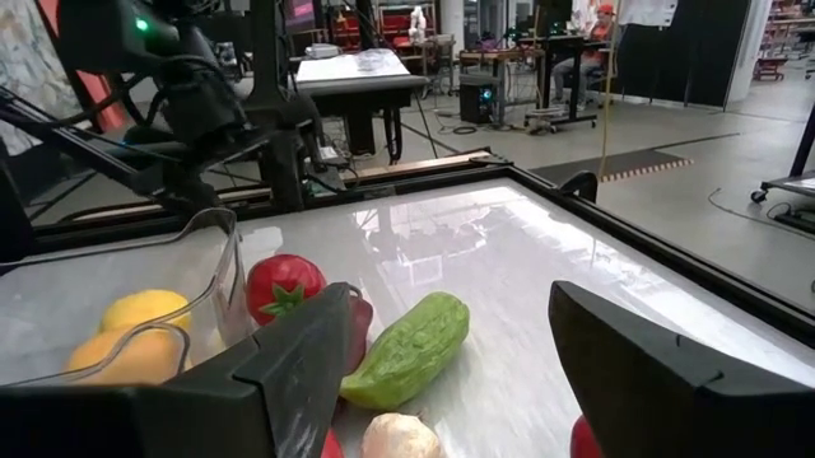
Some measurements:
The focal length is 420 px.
Suppose someone exchanges the positions of the red tomato at [287, 280] and the cucumber; where would the red tomato at [287, 280] sit relative to the cucumber in the photo, left or right? right
If a robot misplaced the cucumber onto the red tomato at [287, 280]'s location, which direction in the image fixes it, right or left? right
Relative to the red tomato at [287, 280], does the garlic bulb belong to the foreground or the background of the shot? the foreground
Stretching a string straight from the camera to each, which of the garlic bulb or the red tomato at [287, 280] needs more string? the red tomato
